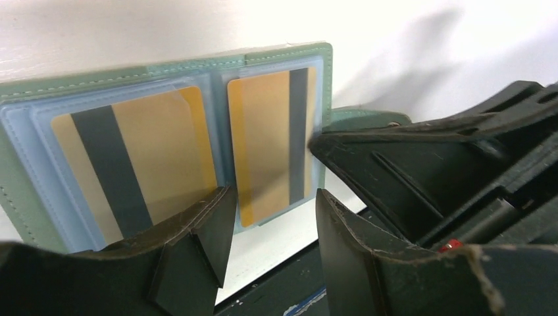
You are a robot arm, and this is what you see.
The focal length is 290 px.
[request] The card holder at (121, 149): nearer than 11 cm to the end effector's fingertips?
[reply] yes
